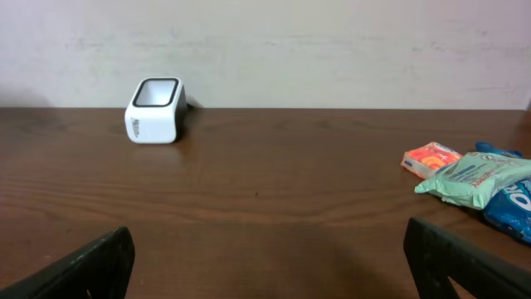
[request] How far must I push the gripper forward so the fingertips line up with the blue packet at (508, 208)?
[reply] ~0.18 metres
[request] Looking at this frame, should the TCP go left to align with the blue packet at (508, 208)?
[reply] no
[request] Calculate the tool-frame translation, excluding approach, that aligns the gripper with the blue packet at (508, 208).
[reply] right by 0.28 metres, then down by 0.12 metres
